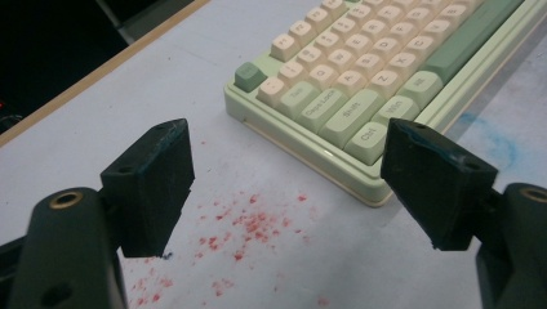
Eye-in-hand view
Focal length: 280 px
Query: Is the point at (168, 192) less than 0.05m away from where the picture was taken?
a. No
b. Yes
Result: a
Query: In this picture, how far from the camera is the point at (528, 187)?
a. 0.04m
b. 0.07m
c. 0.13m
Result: b
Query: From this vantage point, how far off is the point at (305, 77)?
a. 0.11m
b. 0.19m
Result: b
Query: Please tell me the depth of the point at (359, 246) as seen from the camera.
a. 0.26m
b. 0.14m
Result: b
